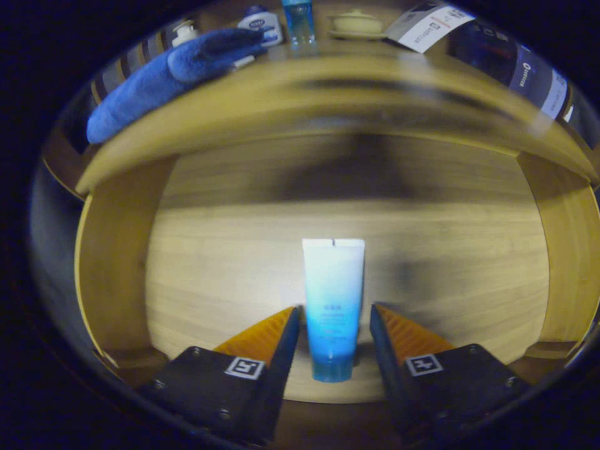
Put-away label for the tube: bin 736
I need to know: is the point at (455, 320) over 5.1cm from the camera?
=> Yes
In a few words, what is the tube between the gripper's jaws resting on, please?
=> The bottom of an open drawer
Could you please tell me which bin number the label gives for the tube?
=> The label gives bin 736 for the tube.
Please report the distance between the lens and the point at (445, 317). Tell me briefly.
=> About 12.8cm.
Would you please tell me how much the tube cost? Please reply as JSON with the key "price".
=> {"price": "can't tell from the photo"}
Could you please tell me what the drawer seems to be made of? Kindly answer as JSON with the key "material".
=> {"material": "wood"}
